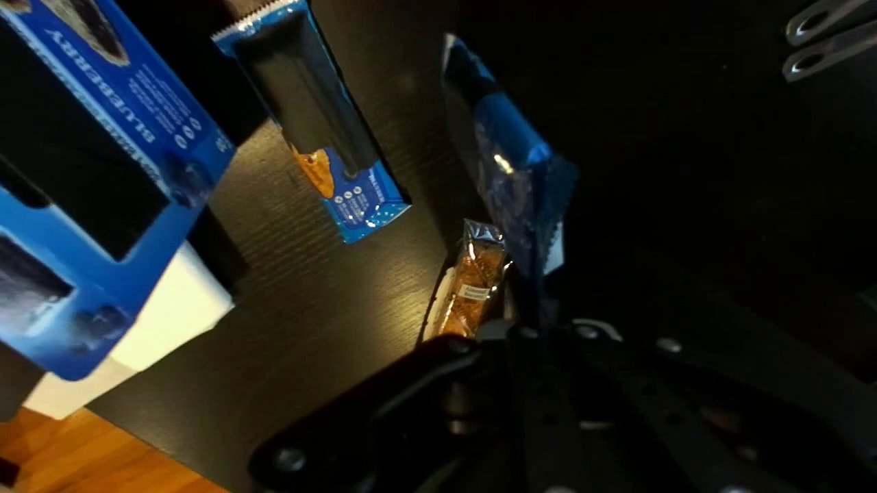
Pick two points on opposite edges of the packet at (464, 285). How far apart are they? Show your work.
Real size ≈ 3.8 cm
Endpoints: (444, 277), (494, 297)
Apparent size = √((494 − 444)² + (297 − 277)²) = 54 px
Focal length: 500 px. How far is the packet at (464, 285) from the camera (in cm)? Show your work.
Depth = focal length × real size ÷ apparent size = 500 × 3.8 ÷ 54 = 35.2 cm
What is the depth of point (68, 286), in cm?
15.5
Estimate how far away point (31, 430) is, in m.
1.429
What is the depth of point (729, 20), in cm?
29.1
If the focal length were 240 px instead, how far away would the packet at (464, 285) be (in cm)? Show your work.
Depth = focal length × real size ÷ apparent size = 240 × 3.8 ÷ 54 = 16.9 cm
